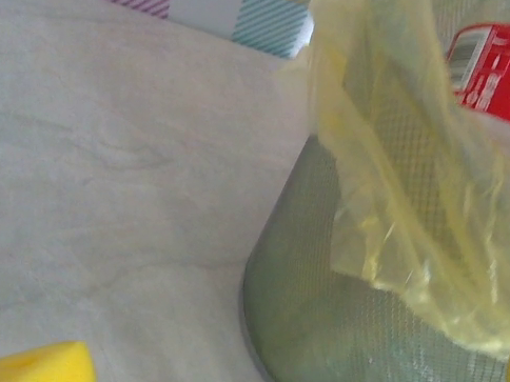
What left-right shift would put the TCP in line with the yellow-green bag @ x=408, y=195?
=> Close to 3.6 centimetres right.
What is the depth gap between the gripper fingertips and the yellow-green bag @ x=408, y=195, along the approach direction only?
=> 5.5 centimetres more.
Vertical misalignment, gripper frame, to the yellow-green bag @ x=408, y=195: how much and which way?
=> About 1.6 centimetres up.
